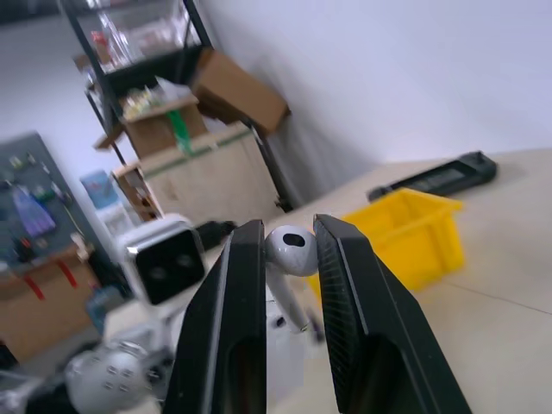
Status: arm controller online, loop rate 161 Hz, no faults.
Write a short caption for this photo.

Robot gripper with a white earbud above a worktop

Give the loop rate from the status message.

161 Hz

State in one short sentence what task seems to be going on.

A robot gripper is handling a small white earbud.

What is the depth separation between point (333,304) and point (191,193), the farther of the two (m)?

approximately 1.048 meters

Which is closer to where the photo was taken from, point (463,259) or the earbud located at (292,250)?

the earbud located at (292,250)

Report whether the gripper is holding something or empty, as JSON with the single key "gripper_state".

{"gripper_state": "holding something"}

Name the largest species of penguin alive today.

The emperor penguin

